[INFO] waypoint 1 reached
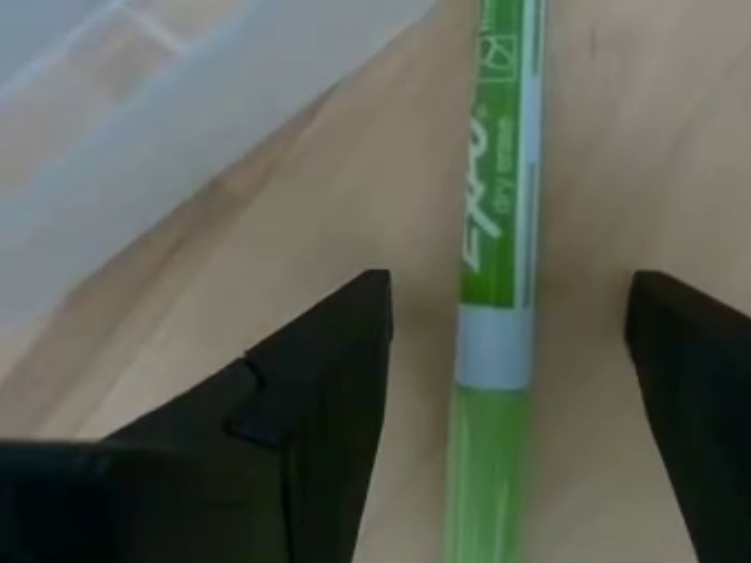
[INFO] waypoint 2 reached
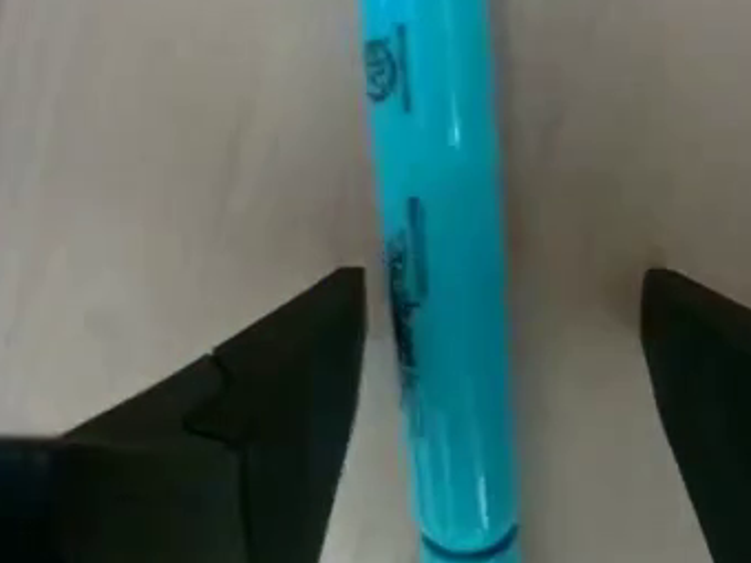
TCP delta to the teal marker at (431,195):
0.01 m left, 0.02 m up and 0.01 m back
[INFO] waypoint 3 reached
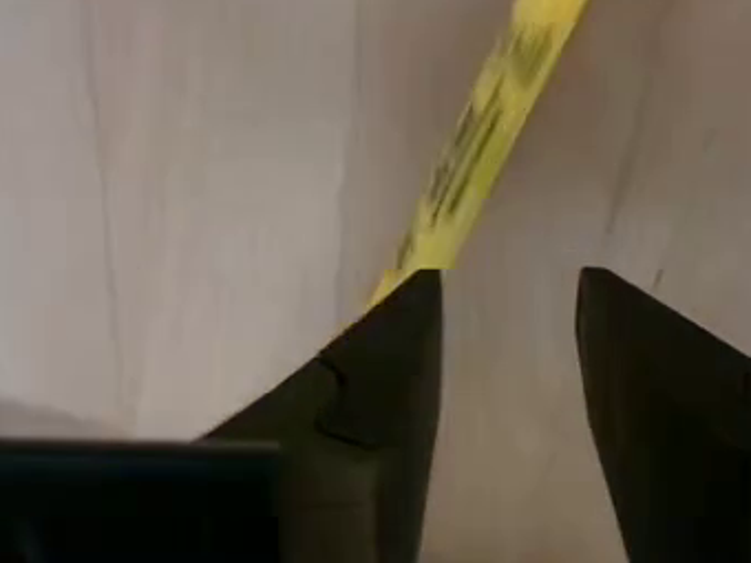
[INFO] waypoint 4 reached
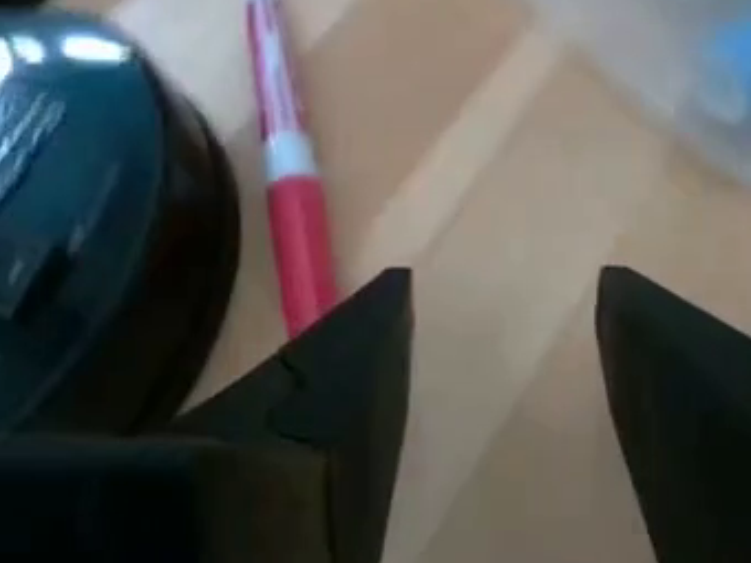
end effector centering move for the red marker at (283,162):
0.04 m left and 0.01 m up
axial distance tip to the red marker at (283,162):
0.05 m
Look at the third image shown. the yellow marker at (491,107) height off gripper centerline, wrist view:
0.03 m up
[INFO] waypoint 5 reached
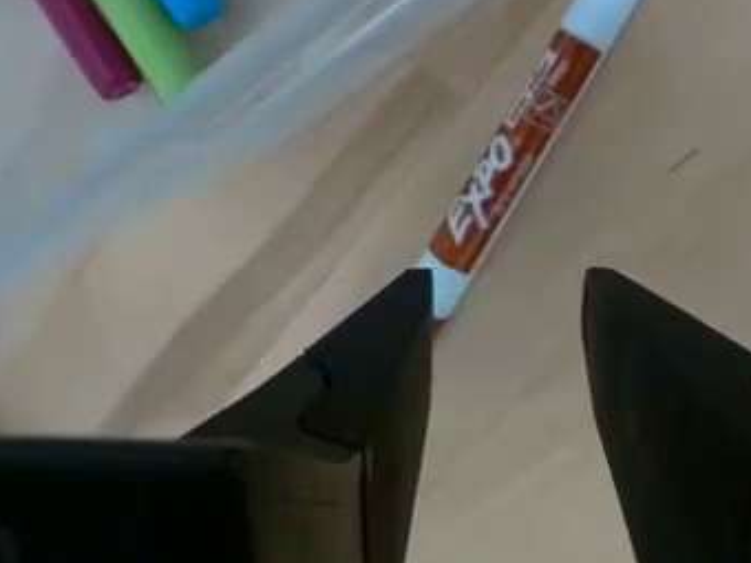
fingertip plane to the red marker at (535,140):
0.03 m
